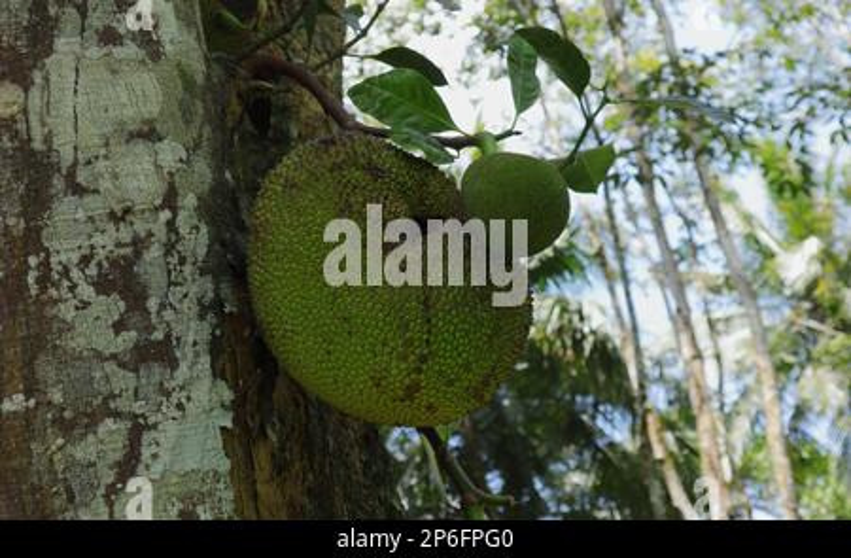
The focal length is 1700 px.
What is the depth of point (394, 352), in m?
1.308
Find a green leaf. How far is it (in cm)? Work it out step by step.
Location: (403, 103)
Endpoints: (354, 86), (456, 125)
Span in pixels = sqrt((456 - 354)**2 + (125 - 86)**2) = 109 px
Physical span ~ 9.3 cm
Distance from the camera = focal length * physical span / span in pixels = 1700 * 9.3 / 109 = 145.0 cm
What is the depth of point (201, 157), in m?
1.277
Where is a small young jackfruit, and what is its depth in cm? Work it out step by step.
Location: (365, 320)
Endpoints: (282, 161), (460, 415)
Span in pixels = sqrt((460 - 282)**2 + (415 - 161)**2) = 310 px
Physical span ~ 24.1 cm
Distance from the camera = focal length * physical span / span in pixels = 1700 * 24.1 / 310 = 132.2 cm
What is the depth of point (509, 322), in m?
1.375
